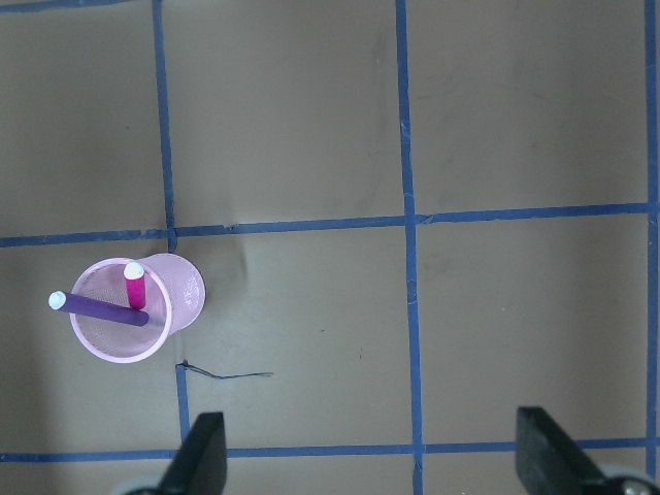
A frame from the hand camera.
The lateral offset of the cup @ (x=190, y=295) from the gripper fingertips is 15.0 centimetres to the left.
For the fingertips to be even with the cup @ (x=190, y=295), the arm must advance 30.2 centimetres.
